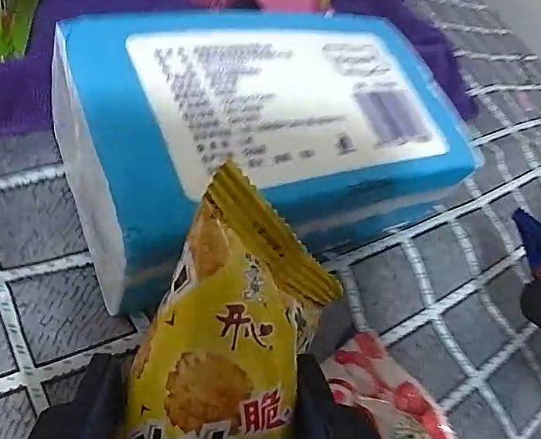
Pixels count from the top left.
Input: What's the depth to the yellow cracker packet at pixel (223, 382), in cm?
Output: 9.3cm
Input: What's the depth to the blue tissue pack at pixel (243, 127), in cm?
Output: 14.2cm
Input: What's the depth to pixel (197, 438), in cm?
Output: 9.2cm
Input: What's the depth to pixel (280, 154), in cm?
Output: 14.3cm
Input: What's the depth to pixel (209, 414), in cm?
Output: 9.2cm
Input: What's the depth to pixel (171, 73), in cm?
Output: 14.1cm
